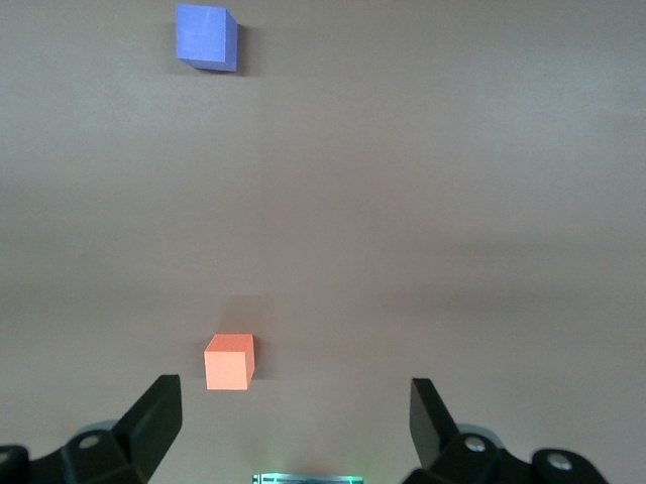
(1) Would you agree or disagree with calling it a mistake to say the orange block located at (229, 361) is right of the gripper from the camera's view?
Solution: agree
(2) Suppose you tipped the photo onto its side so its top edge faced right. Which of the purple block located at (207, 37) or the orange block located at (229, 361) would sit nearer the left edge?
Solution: the orange block
